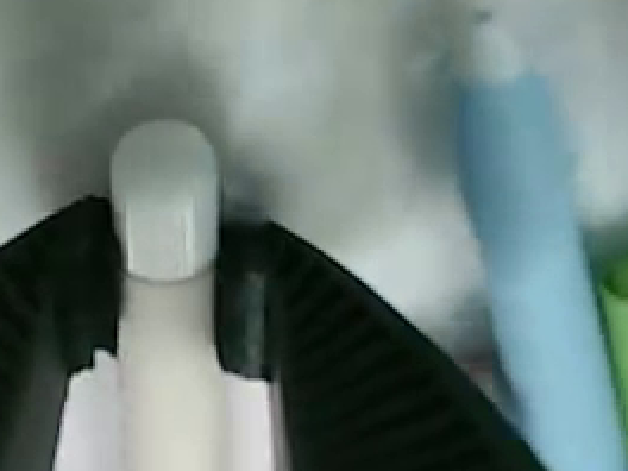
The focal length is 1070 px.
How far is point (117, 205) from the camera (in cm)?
13.2
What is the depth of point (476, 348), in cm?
14.8
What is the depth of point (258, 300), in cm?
12.3
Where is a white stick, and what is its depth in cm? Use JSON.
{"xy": [165, 431], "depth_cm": 13.7}
